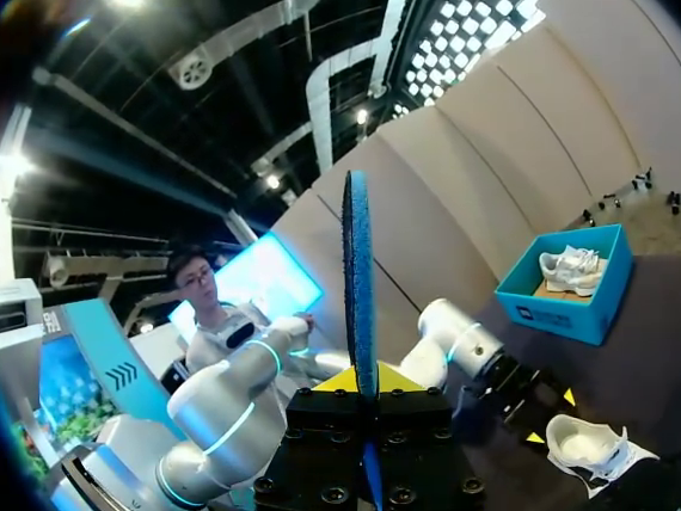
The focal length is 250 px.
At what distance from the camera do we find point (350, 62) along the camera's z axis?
4071 millimetres

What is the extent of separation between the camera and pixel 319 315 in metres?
2.045

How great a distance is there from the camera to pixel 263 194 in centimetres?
652.2

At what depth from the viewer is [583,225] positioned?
162.0cm

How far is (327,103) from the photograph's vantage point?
4962mm

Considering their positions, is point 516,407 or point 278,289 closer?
point 516,407

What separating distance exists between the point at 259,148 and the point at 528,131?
5389 mm

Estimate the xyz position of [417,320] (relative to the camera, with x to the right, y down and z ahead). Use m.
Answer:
(0.626, 0.532, 1.944)

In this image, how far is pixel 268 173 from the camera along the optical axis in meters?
6.090

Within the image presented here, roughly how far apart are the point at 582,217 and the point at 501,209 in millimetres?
1018

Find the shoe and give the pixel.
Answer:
(593, 447)

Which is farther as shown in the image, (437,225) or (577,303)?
(437,225)

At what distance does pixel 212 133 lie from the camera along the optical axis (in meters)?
3.973

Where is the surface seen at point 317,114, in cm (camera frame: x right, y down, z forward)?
(-61.8, -327.0, 516.4)

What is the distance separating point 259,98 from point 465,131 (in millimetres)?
3915

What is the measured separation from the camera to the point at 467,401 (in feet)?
1.813

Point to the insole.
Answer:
(356, 288)

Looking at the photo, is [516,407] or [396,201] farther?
[396,201]

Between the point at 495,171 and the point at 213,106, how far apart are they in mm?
4365
